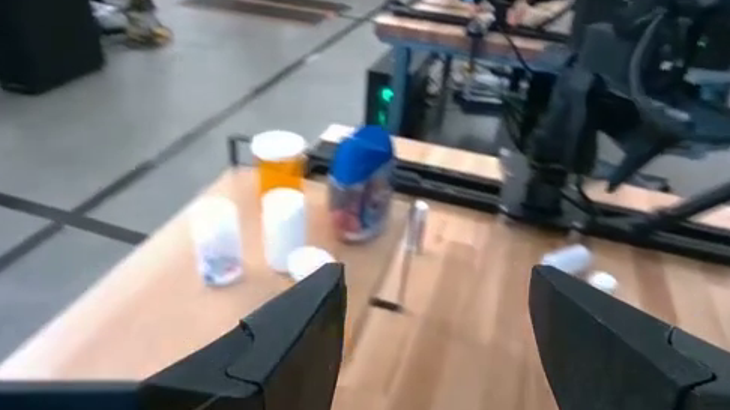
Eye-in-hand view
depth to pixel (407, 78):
180 centimeters
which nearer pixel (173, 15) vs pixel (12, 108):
pixel (12, 108)
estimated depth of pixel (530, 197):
72 centimeters
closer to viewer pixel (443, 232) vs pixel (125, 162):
pixel (443, 232)
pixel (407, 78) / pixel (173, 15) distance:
365 centimeters
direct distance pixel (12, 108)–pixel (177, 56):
120 centimeters
